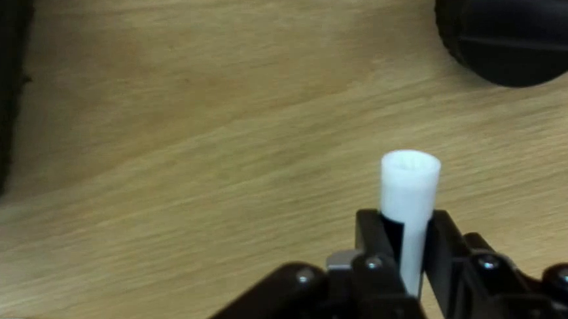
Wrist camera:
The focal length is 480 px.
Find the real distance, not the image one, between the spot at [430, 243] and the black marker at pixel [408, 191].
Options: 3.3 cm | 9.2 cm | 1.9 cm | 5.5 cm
1.9 cm
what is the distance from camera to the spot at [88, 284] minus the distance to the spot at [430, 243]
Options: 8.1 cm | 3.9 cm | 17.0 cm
8.1 cm
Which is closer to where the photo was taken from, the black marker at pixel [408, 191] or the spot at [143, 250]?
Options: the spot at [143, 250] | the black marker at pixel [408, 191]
the black marker at pixel [408, 191]
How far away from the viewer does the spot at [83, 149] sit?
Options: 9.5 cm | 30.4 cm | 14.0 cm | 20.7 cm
20.7 cm
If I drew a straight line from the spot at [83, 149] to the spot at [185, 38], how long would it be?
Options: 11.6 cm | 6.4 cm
6.4 cm
